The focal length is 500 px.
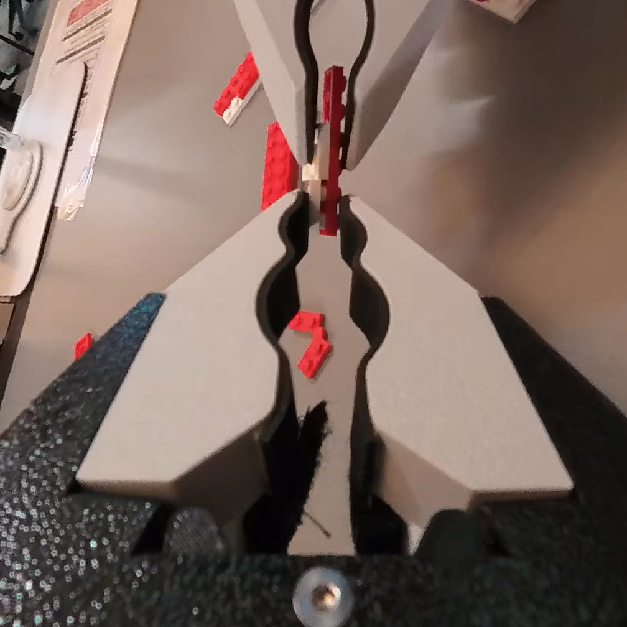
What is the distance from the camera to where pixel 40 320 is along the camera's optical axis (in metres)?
0.394

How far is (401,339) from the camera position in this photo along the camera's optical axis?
87 millimetres

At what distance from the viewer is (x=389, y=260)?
105mm

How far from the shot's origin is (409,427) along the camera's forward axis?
7.4 centimetres

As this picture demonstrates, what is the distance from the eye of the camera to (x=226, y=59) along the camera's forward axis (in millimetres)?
288

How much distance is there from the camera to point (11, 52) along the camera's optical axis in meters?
3.786

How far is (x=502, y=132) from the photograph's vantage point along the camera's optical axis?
164mm

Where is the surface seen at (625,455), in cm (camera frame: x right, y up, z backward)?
(4.2, -1.8, -7.0)

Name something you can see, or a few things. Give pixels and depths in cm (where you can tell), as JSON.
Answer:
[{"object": "red plate", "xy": [329, 216]}, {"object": "small white plate", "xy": [313, 170], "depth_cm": 13.9}]

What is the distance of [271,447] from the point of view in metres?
0.075

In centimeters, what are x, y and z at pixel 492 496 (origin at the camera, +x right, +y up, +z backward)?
(2.3, -2.2, -6.7)

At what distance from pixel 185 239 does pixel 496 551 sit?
0.248 metres
